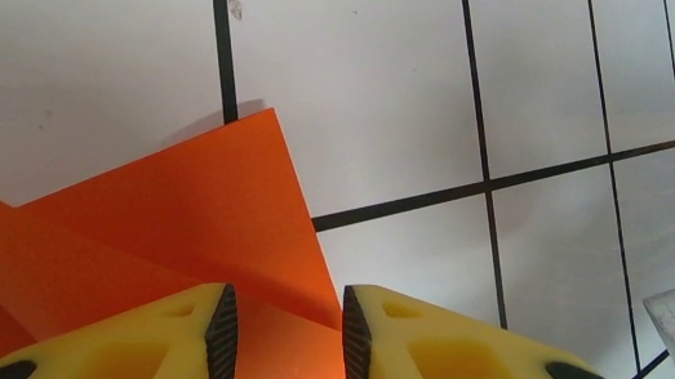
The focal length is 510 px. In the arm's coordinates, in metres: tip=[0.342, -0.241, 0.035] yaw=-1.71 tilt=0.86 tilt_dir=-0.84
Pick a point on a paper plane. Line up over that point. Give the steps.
Paper plane: pixel (171, 221)
Where the gripper would land: (219, 288)
Gap right in the picture: about -0.012 m
Gap up in the picture: about 0.015 m
Picture right, in the arm's axes = (cos(yaw), sin(yaw)) = (cos(-1.71), sin(-1.71)) = (-0.139, -0.990)
Picture up, in the arm's axes = (-sin(yaw), cos(yaw)) = (0.990, -0.139)
Move = gap right * picture right + gap up * picture up = -0.012 * (-0.139, -0.990) + 0.015 * (0.990, -0.139) = (0.017, 0.010) m
Goal = tip + move = (0.342, -0.241) + (0.017, 0.010) = (0.359, -0.231) m
Distance to move = sqrt(0.017^2 + 0.010^2) = 0.01972 m
Lined up to begin with (within 0.02 m)? 0.01972 < 0.02, so yes
